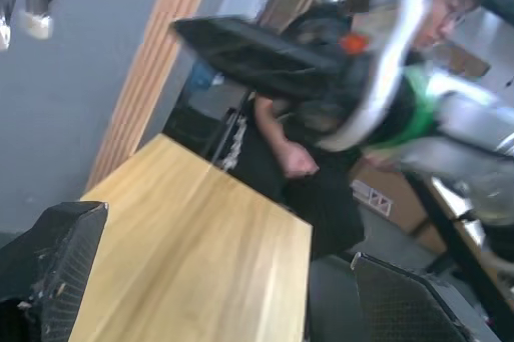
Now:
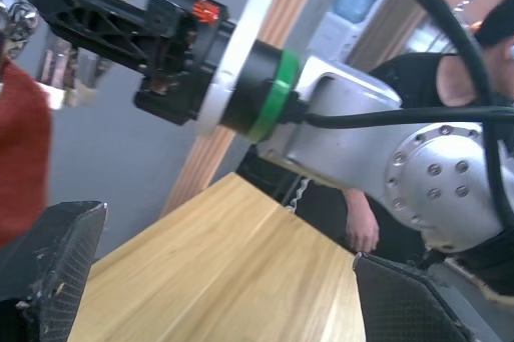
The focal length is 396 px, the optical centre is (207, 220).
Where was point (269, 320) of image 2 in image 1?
[212, 289]
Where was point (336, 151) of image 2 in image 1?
moved
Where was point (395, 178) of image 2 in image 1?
moved
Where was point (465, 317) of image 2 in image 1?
on the gripper
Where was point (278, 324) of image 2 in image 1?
[221, 292]
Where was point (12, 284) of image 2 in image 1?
on the gripper
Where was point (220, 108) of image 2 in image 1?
moved
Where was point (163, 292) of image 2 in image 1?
[98, 274]
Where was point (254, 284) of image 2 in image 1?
[194, 253]
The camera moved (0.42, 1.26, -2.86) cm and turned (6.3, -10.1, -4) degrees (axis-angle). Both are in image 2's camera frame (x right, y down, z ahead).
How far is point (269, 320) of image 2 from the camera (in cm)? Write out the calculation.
Match in image 1: (212, 289)
Lens distortion: small
Without the rotation = (212, 289) rotated by (-6.3, 10.1, 4) degrees = (277, 339)
Parallax in y = 339 - 320 = 19 px
Pixels from centre = 339 - 220 = 119 px
Depth = (focal length * move down - pixels from centre * move ahead) / parallax = (396 * 1.26 - 119 * (-2.86)) / 19 = (498.96 - (-340.34)) / 19 = 839.3 / 19 = 44.2 cm
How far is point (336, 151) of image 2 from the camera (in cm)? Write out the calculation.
Match in image 1: it moved, so can't triangulate
Depth by eye ~ 19.2 cm
